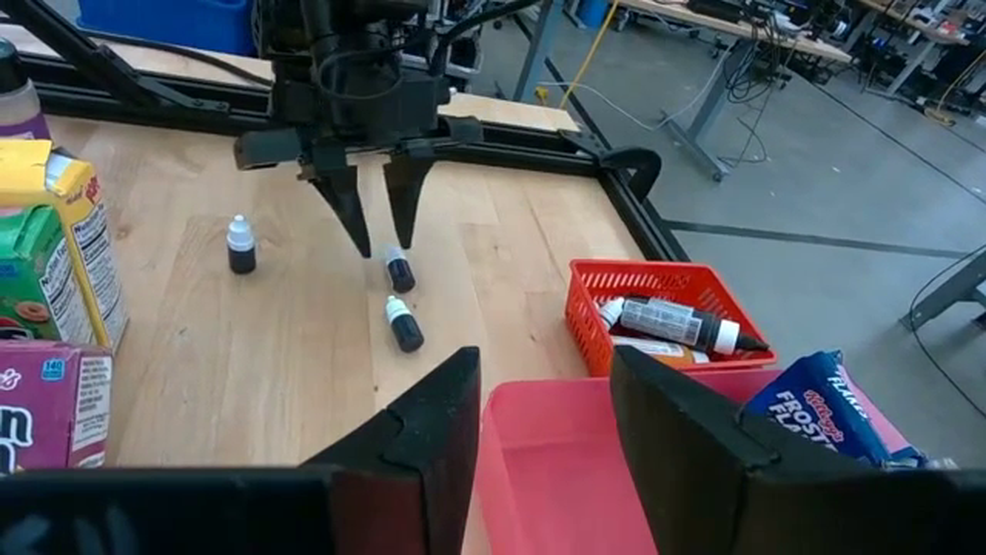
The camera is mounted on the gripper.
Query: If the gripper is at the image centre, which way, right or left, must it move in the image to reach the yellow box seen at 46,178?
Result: Left.
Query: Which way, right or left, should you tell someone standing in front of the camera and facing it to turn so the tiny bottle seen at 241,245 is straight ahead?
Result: Right.
